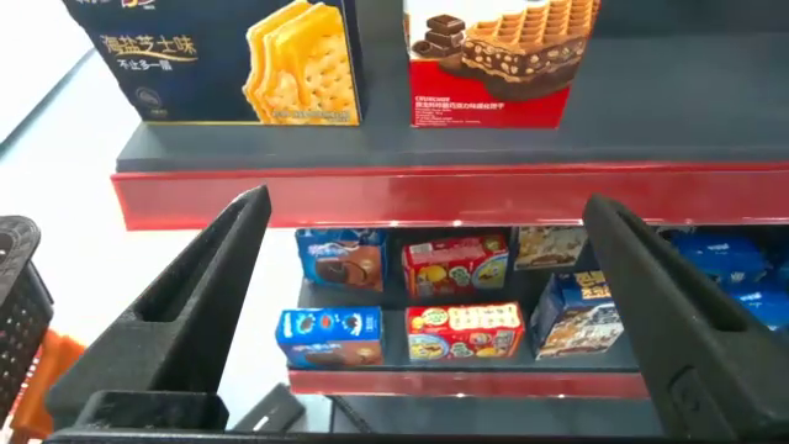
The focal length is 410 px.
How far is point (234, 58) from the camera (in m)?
0.247
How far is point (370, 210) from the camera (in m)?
0.269
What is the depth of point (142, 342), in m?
0.073
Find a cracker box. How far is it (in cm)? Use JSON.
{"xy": [459, 332], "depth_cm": 52.0}
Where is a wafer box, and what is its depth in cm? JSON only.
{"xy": [215, 61], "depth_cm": 24.9}
